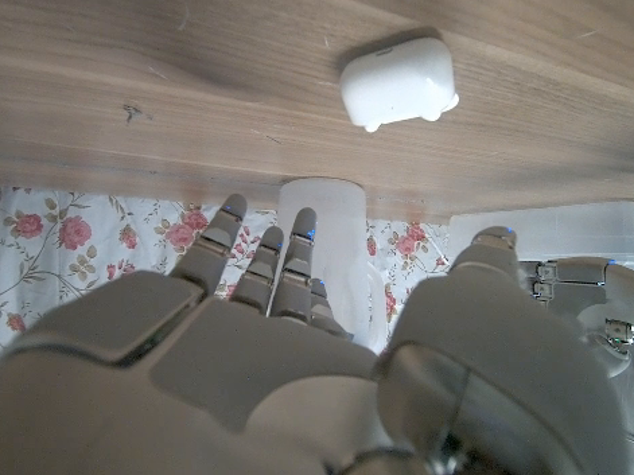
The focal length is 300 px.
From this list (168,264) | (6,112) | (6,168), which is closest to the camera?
(6,112)

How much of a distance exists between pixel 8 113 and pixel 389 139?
0.339 meters

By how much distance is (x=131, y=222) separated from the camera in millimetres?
688

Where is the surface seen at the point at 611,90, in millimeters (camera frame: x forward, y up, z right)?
(189, 85, 185)

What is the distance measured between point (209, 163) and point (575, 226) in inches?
23.16

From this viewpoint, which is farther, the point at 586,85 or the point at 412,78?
the point at 586,85

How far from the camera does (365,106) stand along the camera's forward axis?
0.561 feet

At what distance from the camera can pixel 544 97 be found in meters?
0.200

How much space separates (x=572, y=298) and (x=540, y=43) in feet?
1.325

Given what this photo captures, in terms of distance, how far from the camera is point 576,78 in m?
0.178

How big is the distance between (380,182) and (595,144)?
8.95 inches

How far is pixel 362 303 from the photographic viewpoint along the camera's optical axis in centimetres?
42.6

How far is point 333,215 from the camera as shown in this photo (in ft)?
1.375

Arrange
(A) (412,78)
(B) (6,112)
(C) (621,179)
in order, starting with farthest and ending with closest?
1. (C) (621,179)
2. (B) (6,112)
3. (A) (412,78)

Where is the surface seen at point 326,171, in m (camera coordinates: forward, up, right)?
(0.396, 0.080, 0.012)

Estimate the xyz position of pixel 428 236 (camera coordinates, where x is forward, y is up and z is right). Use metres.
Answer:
(0.873, 0.003, 0.327)

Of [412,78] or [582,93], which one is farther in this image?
[582,93]

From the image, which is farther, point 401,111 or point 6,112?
point 6,112

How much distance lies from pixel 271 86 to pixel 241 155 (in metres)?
0.153

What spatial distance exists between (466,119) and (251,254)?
602 mm

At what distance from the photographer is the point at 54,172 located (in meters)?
0.481

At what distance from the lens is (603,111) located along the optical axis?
0.214 metres

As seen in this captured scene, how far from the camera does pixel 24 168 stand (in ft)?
1.524
